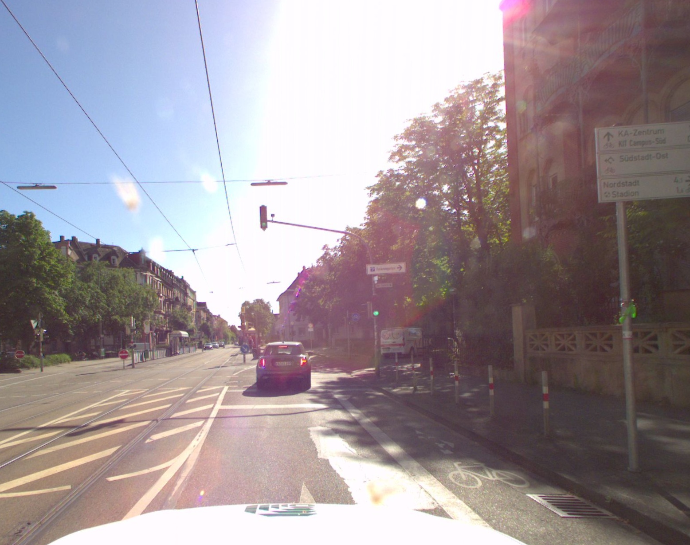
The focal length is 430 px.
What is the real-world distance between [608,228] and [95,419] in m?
11.9

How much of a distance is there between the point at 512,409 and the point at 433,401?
179 cm

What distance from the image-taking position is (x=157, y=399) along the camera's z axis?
1038 centimetres

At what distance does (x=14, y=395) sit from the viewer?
41.6ft

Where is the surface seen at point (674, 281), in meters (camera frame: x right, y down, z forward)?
(9.90, 0.44, 15.26)

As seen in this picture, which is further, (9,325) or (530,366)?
(9,325)

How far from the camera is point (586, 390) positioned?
973 cm

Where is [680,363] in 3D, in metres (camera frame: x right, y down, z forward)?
(5.42, 1.56, 7.99)

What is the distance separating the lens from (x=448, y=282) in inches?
1677

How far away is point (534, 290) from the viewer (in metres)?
12.4

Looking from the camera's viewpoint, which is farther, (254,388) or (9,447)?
(254,388)

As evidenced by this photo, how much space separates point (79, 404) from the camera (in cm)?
980

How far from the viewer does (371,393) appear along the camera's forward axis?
38.3 ft

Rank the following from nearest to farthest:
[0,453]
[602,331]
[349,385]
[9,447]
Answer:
[0,453] → [9,447] → [602,331] → [349,385]

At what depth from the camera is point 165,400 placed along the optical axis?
33.3 feet

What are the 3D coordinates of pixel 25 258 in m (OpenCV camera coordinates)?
(-26.40, -1.34, 32.26)

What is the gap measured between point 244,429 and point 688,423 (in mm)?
6388

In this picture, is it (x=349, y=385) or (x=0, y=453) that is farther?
(x=349, y=385)

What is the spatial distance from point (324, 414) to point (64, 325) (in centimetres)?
4507

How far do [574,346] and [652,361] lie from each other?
5.87 feet

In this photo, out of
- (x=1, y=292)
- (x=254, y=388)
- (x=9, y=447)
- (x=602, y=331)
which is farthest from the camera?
(x=1, y=292)

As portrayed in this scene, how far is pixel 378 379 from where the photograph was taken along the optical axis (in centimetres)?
1516

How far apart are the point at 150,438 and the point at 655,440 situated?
6.82 meters
